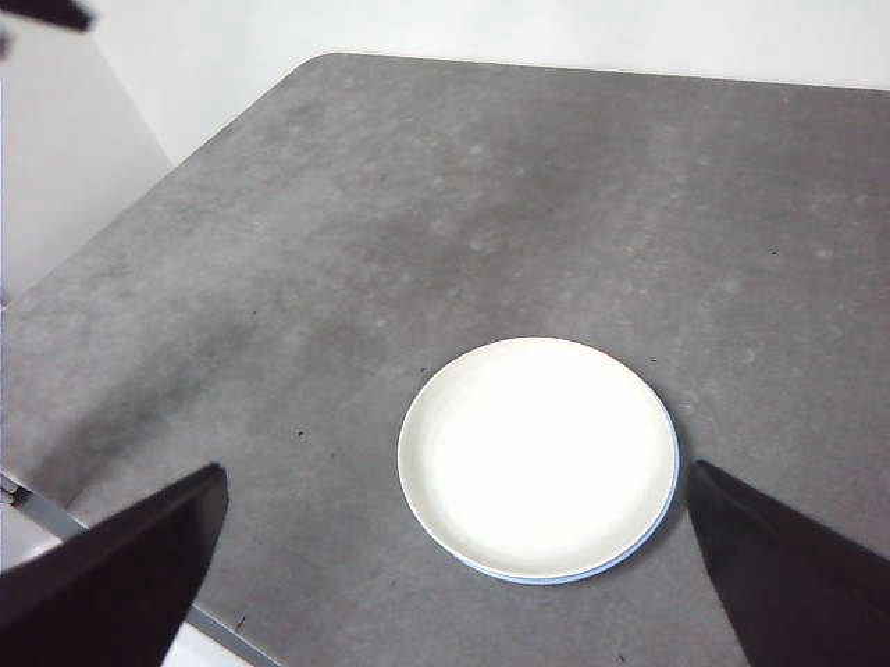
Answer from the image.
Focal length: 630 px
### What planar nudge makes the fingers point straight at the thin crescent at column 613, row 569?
Just 4.2 inches to the right and 9.3 inches down.

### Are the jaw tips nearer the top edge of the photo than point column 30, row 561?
Yes.

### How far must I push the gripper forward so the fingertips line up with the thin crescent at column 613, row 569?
Something like 9.4 inches.

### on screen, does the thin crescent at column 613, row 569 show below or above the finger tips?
In the picture, the thin crescent at column 613, row 569 is below the finger tips.

